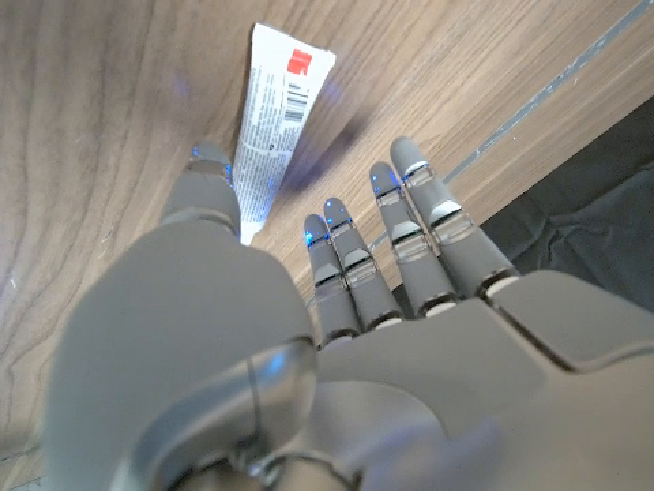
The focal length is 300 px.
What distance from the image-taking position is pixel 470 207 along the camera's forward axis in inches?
16.83

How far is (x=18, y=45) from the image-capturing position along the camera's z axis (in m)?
0.102

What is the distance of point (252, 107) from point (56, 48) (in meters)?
0.065

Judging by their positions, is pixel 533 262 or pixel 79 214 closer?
pixel 79 214

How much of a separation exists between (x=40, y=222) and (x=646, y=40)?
18.70 inches

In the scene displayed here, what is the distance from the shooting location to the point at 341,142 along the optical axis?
7.80 inches

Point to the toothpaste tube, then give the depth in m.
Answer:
(275,122), 0.152 m

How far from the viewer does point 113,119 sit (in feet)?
0.426

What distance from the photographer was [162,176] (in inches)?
6.37

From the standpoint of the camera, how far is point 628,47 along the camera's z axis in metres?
0.260

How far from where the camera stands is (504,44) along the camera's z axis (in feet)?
0.621

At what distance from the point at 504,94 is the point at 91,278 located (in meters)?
0.318

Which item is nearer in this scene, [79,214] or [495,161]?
[79,214]

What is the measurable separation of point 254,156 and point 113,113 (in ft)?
0.189

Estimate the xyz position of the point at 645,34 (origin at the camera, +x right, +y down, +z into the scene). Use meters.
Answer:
(0.285, -0.173, 0.256)

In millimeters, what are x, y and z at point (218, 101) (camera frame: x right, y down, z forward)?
(-48, -59, 142)

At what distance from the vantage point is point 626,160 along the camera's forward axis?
15.91 inches

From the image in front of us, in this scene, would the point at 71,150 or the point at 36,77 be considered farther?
the point at 71,150
